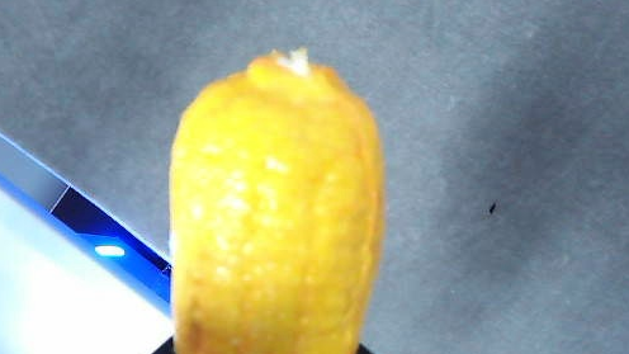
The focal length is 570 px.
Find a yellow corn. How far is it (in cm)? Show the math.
Pixel: (270, 317)
Opposite edges: (172, 296), (368, 298)
Size in pixels = √((368 − 172)² + (298 − 296)²) = 196 px
Real size ≈ 3.6 cm
Depth = focal length × real size / size in pixels = 570 × 3.6 / 196 = 10.5 cm
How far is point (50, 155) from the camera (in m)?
0.341
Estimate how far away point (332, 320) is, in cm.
9.9
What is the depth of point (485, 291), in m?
0.320
